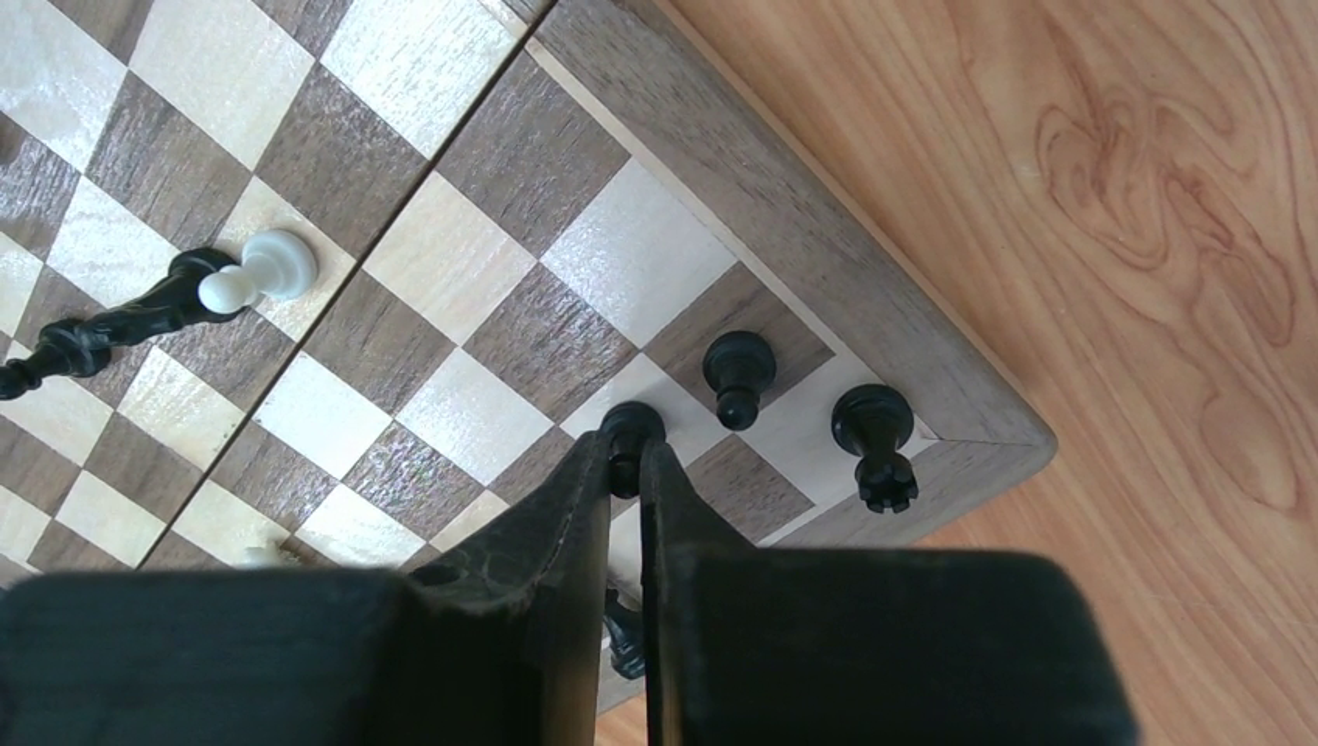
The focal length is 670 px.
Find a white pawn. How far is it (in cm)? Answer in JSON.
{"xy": [277, 271], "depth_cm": 14.4}
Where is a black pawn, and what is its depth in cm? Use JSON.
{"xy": [739, 366], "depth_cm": 14.1}
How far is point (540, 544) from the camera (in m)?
0.09
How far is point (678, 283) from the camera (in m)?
0.14
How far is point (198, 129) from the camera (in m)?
0.14
